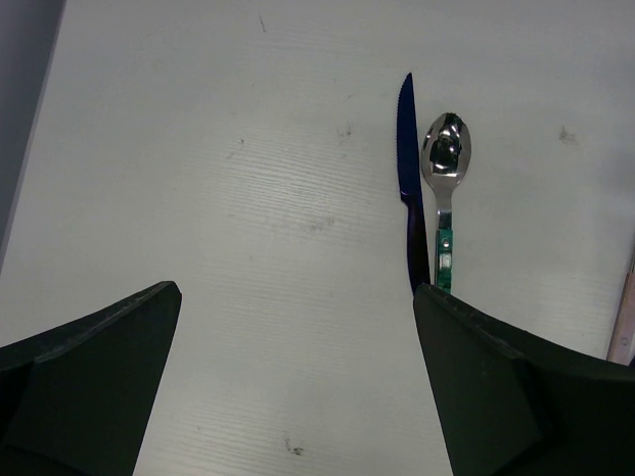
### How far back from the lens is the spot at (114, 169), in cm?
about 35.6 centimetres

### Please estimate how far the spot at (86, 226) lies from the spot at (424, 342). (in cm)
about 32.4 centimetres

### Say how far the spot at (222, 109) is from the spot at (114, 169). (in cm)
about 11.1 centimetres

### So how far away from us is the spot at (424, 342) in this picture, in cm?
about 13.9 centimetres

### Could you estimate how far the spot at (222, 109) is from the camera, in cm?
about 36.1 centimetres

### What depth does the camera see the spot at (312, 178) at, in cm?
about 35.1 centimetres

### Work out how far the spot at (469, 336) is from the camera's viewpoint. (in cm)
about 10.0 centimetres

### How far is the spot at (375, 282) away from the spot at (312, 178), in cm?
about 10.5 centimetres

